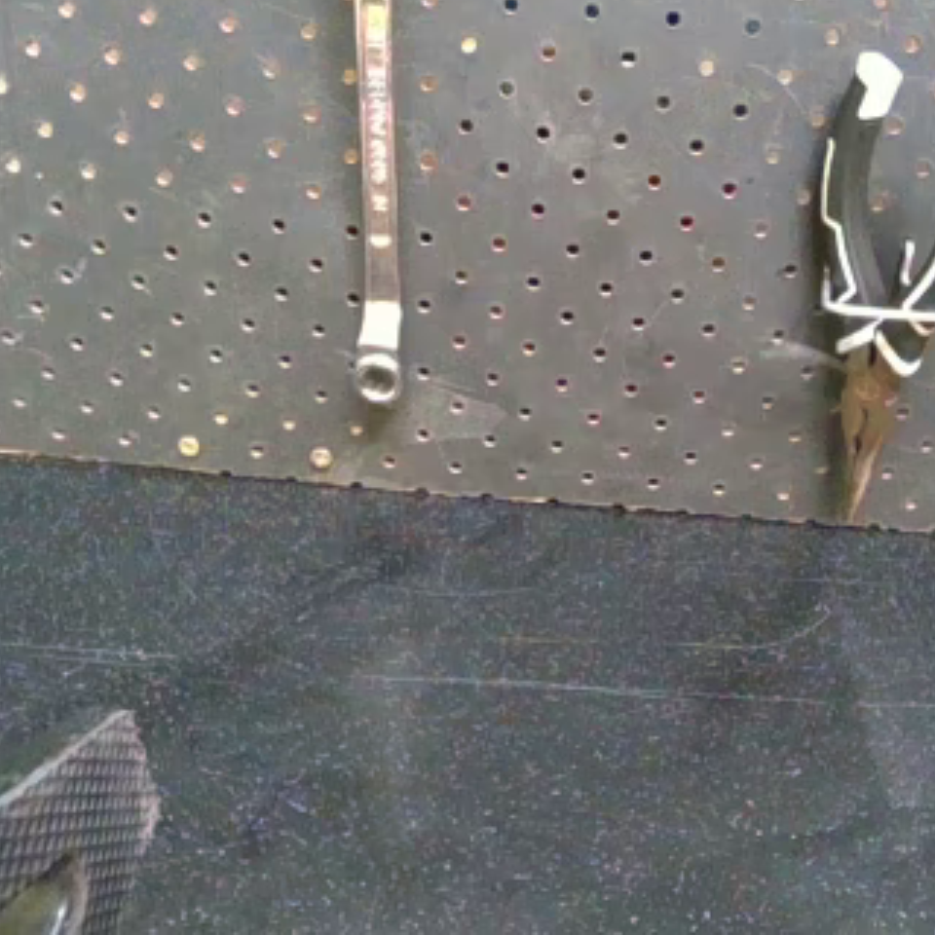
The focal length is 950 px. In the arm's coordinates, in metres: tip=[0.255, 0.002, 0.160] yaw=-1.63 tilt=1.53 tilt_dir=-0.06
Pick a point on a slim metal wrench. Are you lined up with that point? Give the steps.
Slim metal wrench: at (384, 252)
Spot straight below the gripper: below the picture
Error right in the picture ≈ -0.081 m
Error up in the picture ≈ 0.247 m
Picture right, in the arm's axes = (cos(yaw), sin(yaw)) = (cos(-1.63), sin(-1.63)) = (-0.059, -0.998)
Picture up, in the arm's axes = (-sin(yaw), cos(yaw)) = (0.998, -0.059)
Move = error right × picture right + error up × picture up = -0.081 × (-0.059, -0.998) + 0.247 × (0.998, -0.059) = (0.251, 0.066) m
Target = tip + move = (0.255, 0.002) + (0.251, 0.066) = (0.506, 0.068) m
Length of the move = √(0.251² + 0.066²) = 0.260 m
Lined up (within 0.02 m)? 0.260 ≥ 0.02, so no
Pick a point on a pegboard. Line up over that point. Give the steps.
Pegboard: at (13, 191)
Spot straight below the gripper: below the picture
Error right in the picture ≈ -0.212 m
Error up in the picture ≈ 0.246 m
Picture right, in the arm's axes = (cos(yaw), sin(yaw)) = (cos(-1.63), sin(-1.63)) = (-0.059, -0.998)
Picture up, in the arm's axes = (-sin(yaw), cos(yaw)) = (0.998, -0.059)
Move = error right × picture right + error up × picture up = -0.212 × (-0.059, -0.998) + 0.246 × (0.998, -0.059) = (0.258, 0.197) m
Target = tip + move = (0.255, 0.002) + (0.258, 0.197) = (0.513, 0.199) m
Length of the move = √(0.258² + 0.197²) = 0.325 m
Lined up before the move (within 0.02 m)? 0.325 ≥ 0.02, so no
